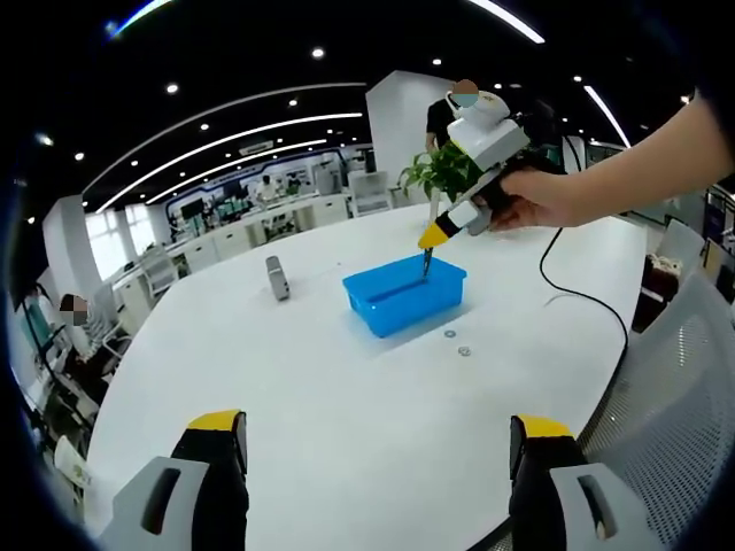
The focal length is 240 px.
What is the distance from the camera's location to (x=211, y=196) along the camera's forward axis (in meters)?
4.037

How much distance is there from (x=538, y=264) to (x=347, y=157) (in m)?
5.266

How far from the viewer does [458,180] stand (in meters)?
0.638

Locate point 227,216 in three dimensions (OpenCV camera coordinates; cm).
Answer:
(-331.6, -177.1, 425.2)

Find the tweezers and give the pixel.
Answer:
[426,263]

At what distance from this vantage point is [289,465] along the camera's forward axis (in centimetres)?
17.9

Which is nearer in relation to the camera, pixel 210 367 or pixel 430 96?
pixel 210 367

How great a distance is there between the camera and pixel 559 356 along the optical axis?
24.1 cm

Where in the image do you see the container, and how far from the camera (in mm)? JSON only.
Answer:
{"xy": [405, 296], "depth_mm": 317}

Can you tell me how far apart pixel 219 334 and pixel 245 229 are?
227.5cm

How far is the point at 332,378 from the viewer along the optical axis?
278mm

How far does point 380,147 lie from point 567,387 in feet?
12.399

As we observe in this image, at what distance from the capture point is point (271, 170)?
434.1 centimetres

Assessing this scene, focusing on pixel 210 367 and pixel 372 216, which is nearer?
pixel 210 367

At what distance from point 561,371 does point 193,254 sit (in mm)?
2892

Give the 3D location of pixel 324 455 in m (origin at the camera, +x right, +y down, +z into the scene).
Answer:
(-0.054, 0.147, 0.189)

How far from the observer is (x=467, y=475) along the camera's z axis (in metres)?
0.154

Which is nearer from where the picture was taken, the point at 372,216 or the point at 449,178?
the point at 449,178

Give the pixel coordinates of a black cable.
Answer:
(583, 295)

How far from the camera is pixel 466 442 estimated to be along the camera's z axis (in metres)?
0.182
